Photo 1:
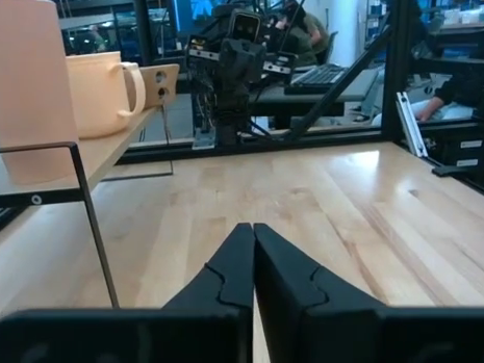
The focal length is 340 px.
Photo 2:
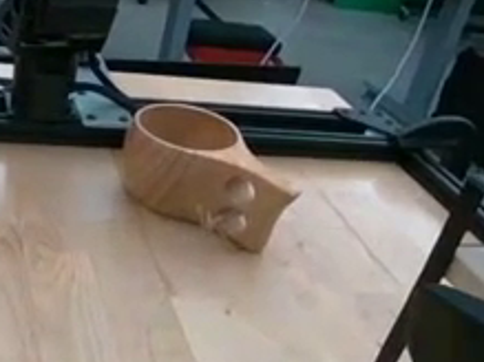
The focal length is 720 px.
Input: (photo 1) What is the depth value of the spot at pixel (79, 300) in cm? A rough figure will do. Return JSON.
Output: {"answer_cm": 34}
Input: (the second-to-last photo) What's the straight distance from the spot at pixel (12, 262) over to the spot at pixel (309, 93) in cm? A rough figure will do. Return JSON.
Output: {"answer_cm": 85}
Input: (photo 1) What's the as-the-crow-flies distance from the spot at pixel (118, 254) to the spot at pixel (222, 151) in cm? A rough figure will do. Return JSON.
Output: {"answer_cm": 39}
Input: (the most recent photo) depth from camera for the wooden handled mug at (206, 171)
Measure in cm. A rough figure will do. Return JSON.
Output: {"answer_cm": 54}
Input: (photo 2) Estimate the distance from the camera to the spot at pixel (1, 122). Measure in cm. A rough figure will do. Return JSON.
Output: {"answer_cm": 60}
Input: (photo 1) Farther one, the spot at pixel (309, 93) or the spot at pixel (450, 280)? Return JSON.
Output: {"answer": "spot at pixel (309, 93)"}
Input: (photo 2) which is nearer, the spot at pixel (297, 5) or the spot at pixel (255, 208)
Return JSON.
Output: {"answer": "spot at pixel (255, 208)"}
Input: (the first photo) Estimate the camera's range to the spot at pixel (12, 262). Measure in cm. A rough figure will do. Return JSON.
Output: {"answer_cm": 42}
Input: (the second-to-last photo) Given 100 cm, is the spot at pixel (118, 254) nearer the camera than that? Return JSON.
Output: {"answer": true}
